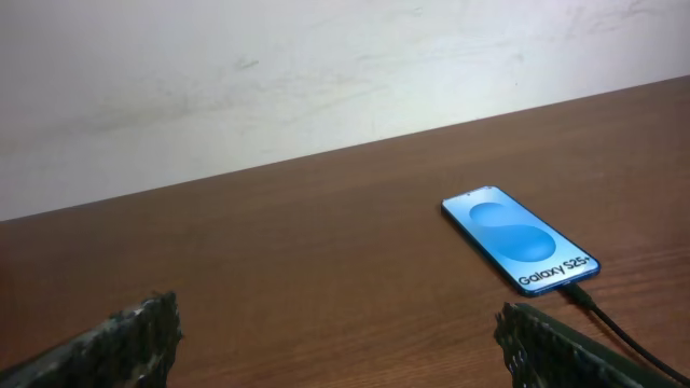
What about the phone, within 6 inches of the jaw tips? Answer yes or no. Answer: no
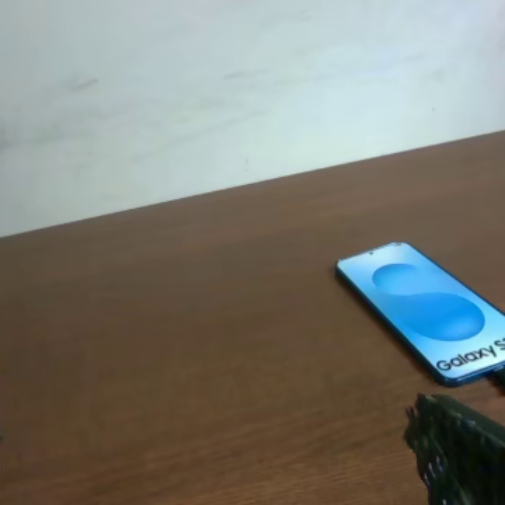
What about the phone, within 4.6 inches of the jaw tips? Answer yes or no. Answer: no
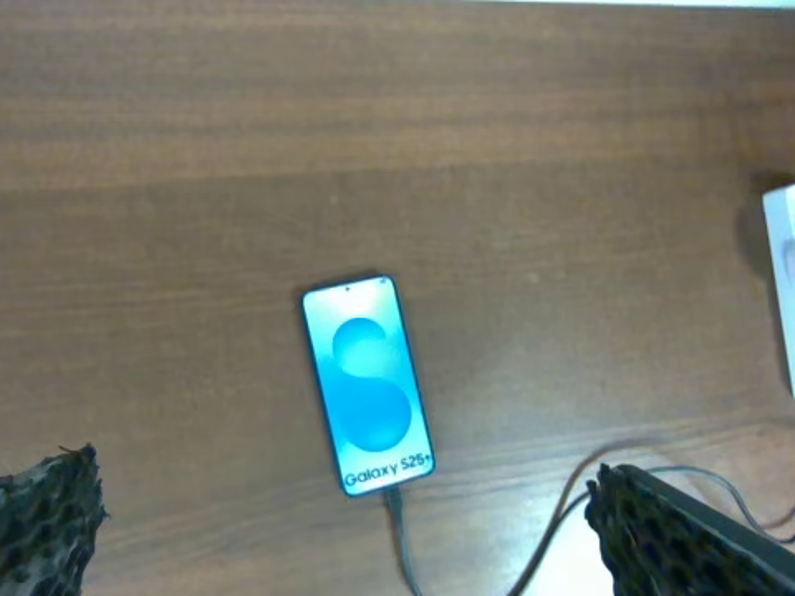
What about the phone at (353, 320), within 21 inches of the jaw tips? Answer yes or no. Answer: yes
